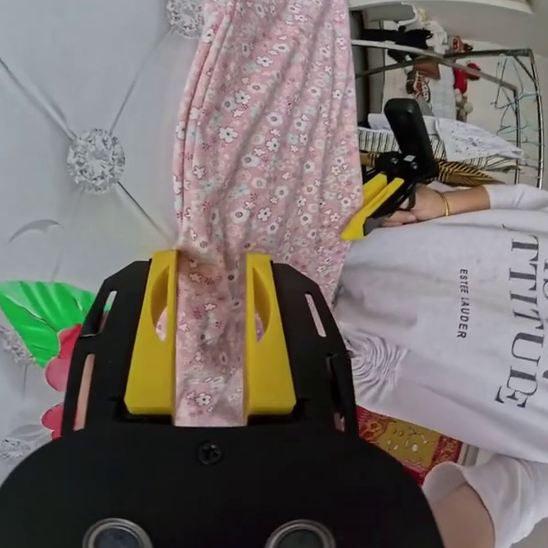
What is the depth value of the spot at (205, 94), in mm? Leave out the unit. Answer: 114
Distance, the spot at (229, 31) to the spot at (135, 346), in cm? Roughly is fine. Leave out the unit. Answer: 17
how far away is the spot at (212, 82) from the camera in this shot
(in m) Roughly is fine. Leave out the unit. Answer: 0.11
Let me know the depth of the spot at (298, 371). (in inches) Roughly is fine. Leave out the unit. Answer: 3
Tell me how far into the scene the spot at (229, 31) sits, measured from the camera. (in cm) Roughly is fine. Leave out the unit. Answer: 11
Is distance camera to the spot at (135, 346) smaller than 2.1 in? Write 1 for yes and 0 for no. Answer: 0
